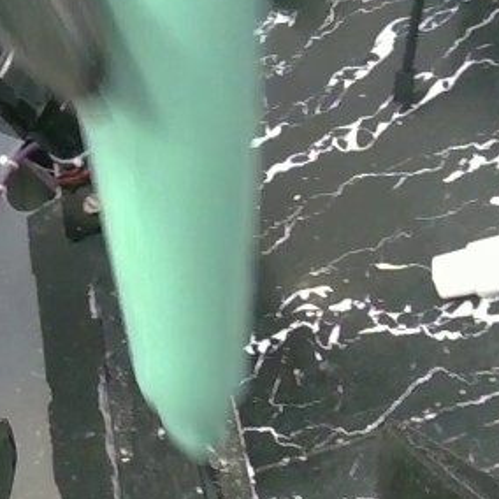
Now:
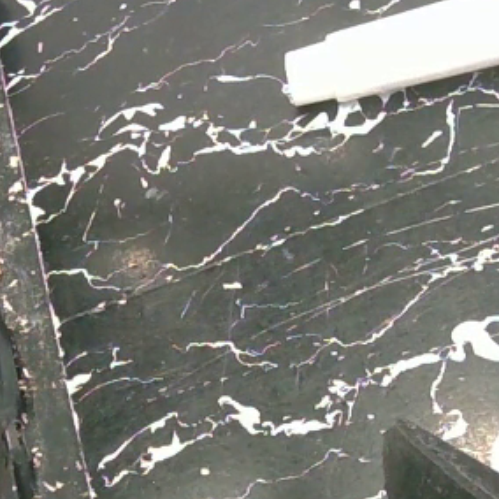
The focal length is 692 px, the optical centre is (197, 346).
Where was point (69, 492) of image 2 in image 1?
out of view
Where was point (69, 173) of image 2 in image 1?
[257, 344]
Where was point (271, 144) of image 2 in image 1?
[423, 328]
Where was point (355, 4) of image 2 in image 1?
[496, 200]
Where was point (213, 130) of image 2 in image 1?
[374, 313]
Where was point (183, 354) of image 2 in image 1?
out of view
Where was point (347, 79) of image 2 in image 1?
[485, 280]
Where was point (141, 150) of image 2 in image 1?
[315, 327]
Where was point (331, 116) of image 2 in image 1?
[474, 305]
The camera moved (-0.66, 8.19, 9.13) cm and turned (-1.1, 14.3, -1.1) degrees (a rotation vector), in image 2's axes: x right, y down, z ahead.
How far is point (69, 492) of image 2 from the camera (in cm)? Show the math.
In image 1: out of view, so can't triangulate
Estimated depth ≈ 32.4 cm
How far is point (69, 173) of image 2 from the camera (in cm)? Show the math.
In image 1: (257, 344)
Lens distortion: small
Without the rotation = (257, 344) rotated by (1.1, -14.3, 1.1) degrees = (83, 330)
Shift in y = 330 - 173 = 157 px
Pixels from centre = 330 - 346 = -16 px
Depth = (focal length × move down - pixels from centre × move ahead) / shift = (692 × 8.19 - (-16) × 9.13) / 157 = (5667.48 - (-146.08)) / 157 = 5813.56 / 157 = 37.0 cm
